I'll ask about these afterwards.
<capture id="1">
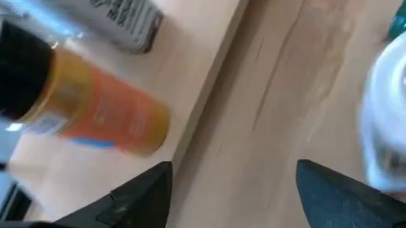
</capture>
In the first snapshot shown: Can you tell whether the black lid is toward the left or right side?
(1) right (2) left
2
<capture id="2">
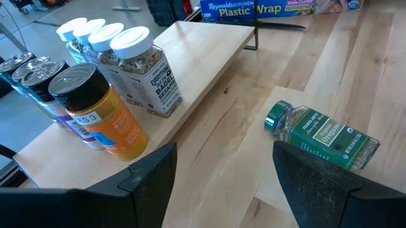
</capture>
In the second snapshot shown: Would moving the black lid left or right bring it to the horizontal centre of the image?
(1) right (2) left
1
